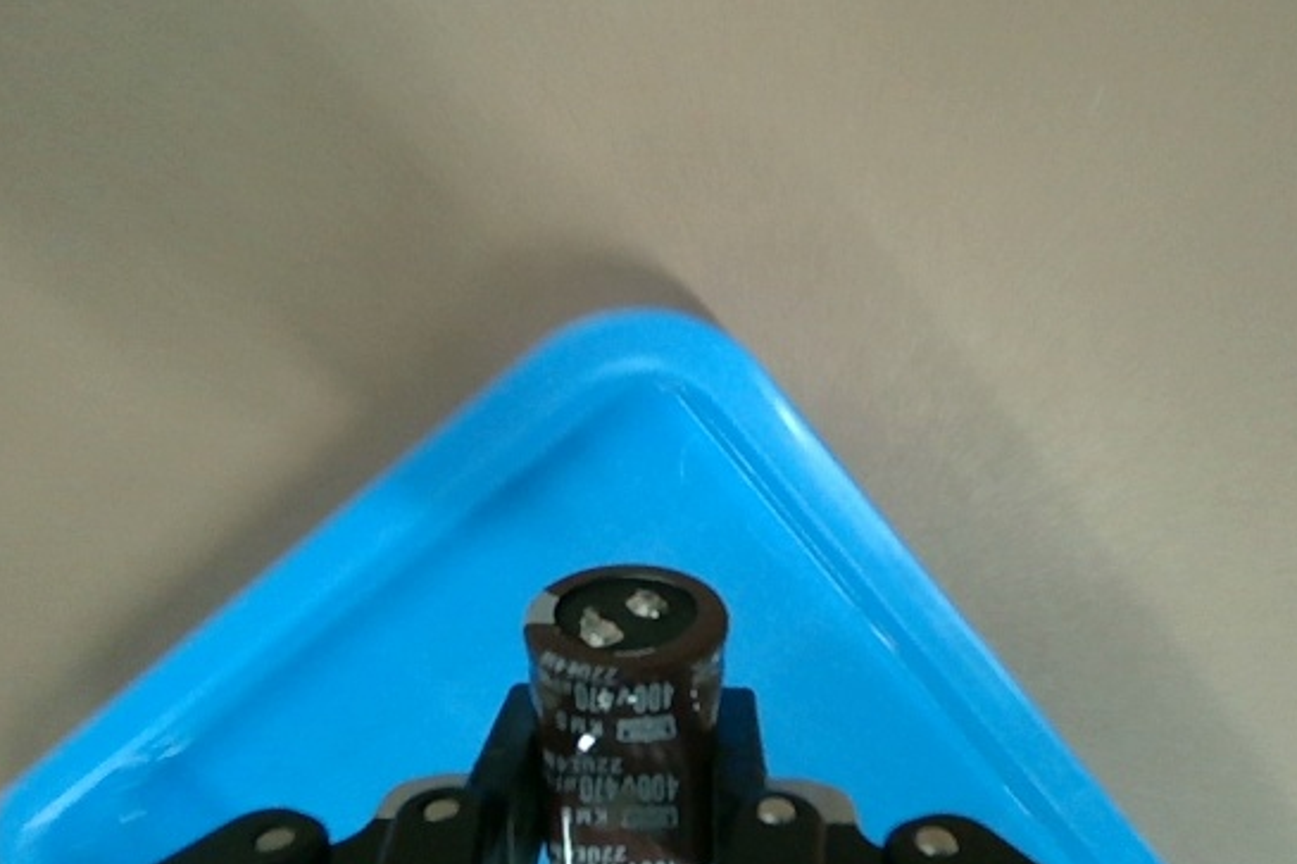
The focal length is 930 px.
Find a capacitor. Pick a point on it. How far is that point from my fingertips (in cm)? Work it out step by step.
Where the fingertips would meet: pixel (630, 773), depth ≈ 16.4 cm
Capacitor: pixel (624, 639), depth ≈ 12.8 cm
Forward = object depth - fingertip depth = 12.8 - 16.4 = -3.6 cm
Right of the fingertips ≈ 0.2 cm
Down from the fingertips ≈ -3.3 cm
Distance = √(forward² + right² + down²) = √((-3.6)² + 0.2² + (-3.3)²) = 4.9 cm
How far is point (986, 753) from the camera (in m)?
0.28
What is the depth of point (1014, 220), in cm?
23.6
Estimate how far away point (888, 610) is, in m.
0.23
